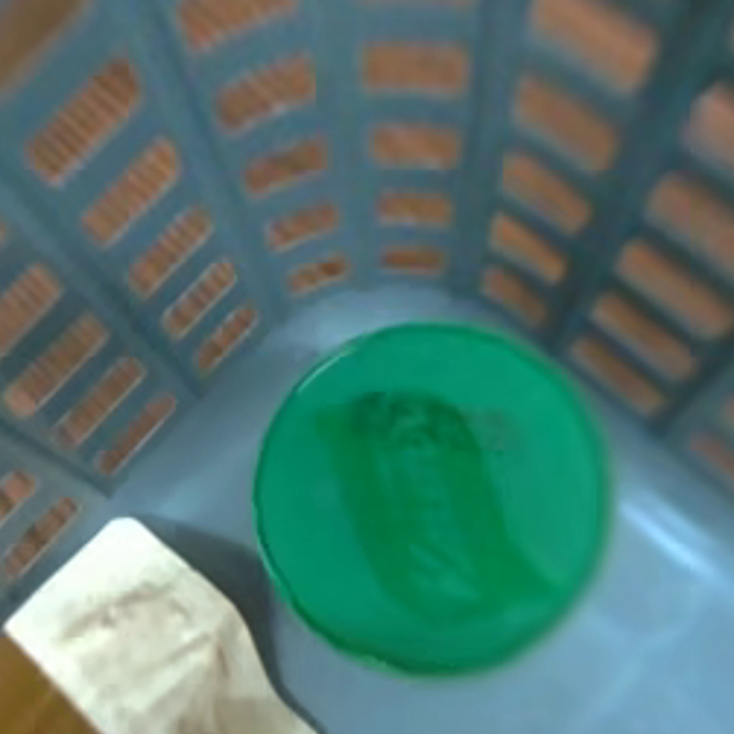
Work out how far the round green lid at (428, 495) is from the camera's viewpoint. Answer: Approximately 17.6 centimeters.
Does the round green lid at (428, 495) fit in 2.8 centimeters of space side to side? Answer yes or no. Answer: No.
